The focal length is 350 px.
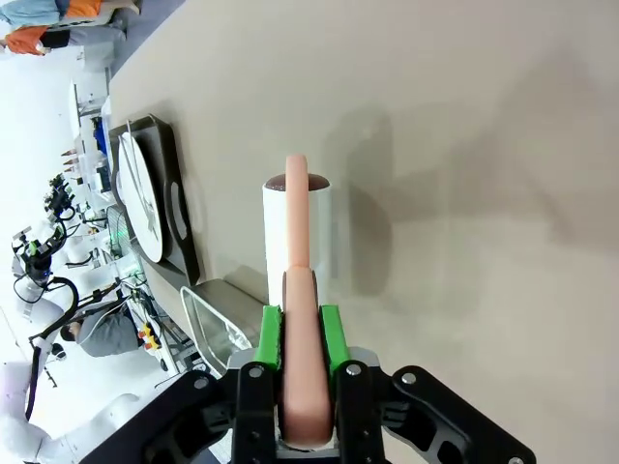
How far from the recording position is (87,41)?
296.7 centimetres

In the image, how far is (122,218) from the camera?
1.837 meters

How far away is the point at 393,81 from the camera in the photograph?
0.188m

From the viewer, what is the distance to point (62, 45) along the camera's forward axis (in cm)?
274.3

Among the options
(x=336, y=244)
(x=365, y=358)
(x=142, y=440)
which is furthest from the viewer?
(x=336, y=244)

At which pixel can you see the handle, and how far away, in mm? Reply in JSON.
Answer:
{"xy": [298, 289], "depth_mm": 154}

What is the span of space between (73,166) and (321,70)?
4.690 meters

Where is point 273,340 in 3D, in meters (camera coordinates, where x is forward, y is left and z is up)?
(0.123, 0.013, -0.037)

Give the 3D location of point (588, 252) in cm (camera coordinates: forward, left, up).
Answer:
(13.2, -13.6, -0.7)

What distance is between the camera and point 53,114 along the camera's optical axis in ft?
11.736

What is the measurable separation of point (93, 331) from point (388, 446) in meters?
3.997

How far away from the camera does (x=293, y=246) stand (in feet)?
0.559

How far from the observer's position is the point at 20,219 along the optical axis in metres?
3.503

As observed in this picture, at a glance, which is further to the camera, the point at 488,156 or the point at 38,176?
the point at 38,176

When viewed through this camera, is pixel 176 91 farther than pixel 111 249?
No

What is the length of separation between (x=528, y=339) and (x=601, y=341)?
0.046 m

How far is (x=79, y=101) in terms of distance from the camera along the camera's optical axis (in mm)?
3785

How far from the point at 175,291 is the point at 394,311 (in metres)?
0.562
